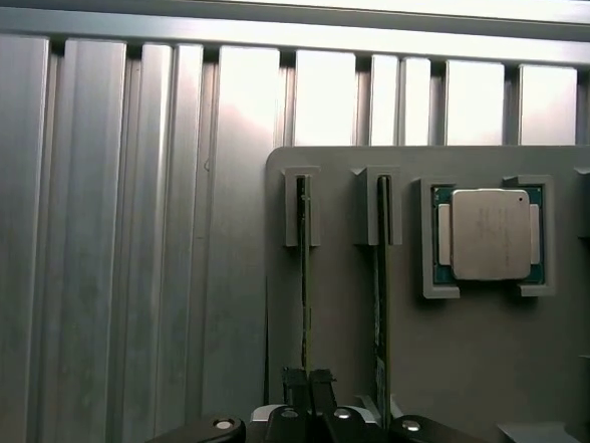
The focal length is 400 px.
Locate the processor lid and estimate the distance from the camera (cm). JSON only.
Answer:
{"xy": [490, 234], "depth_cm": 18.2}

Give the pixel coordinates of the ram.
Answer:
[303, 268]

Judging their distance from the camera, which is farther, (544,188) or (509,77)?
(509,77)

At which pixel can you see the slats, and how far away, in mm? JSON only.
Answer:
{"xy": [319, 98], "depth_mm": 207}

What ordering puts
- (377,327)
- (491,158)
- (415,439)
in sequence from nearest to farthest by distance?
(415,439)
(377,327)
(491,158)

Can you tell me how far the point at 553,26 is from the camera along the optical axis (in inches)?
8.48

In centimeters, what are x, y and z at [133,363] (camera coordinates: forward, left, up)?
(19.5, 8.1, -7.1)

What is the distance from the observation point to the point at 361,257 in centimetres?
19.4

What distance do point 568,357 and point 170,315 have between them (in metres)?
0.201

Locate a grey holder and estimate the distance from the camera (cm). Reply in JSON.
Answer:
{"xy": [469, 369], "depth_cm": 19.3}

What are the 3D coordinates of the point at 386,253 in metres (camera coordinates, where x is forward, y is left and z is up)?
(0.167, -0.039, -0.014)

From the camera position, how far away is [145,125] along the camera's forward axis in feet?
0.668

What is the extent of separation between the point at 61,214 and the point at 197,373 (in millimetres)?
106

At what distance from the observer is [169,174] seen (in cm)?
20.2

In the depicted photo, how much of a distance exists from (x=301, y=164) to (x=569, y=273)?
0.478 ft

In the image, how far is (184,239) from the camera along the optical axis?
0.200 meters

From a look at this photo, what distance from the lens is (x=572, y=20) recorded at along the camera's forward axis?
0.706 feet

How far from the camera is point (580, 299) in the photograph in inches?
7.80

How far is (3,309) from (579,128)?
1.034 ft

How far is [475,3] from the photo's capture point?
21.3cm

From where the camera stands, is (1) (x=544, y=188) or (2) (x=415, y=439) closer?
(2) (x=415, y=439)
